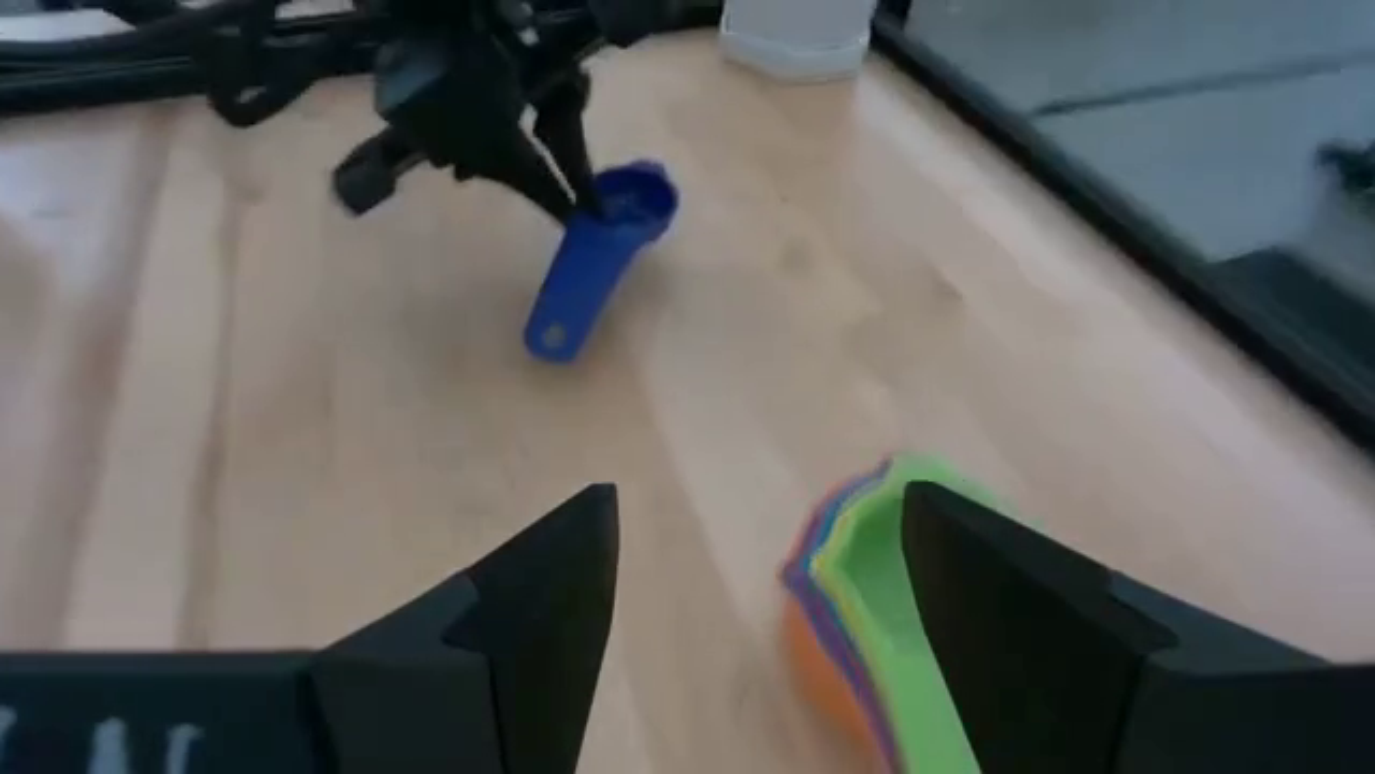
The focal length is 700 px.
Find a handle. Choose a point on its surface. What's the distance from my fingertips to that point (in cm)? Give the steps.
Where the fingertips would meet: pixel (757, 508), depth ≈ 10.9 cm
Handle: pixel (561, 312), depth ≈ 33.0 cm
Forward = object depth - fingertip depth = 33.0 - 10.9 = 22.1 cm
Right of the fingertips ≈ -7.1 cm
Down from the fingertips ≈ -5.5 cm
Straight-line distance = √(forward² + right² + down²) = √(22.1² + (-7.1)² + (-5.5)²) = 23.9 cm
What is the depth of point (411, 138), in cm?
27.1
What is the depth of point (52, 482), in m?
0.288
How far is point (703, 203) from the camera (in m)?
0.430
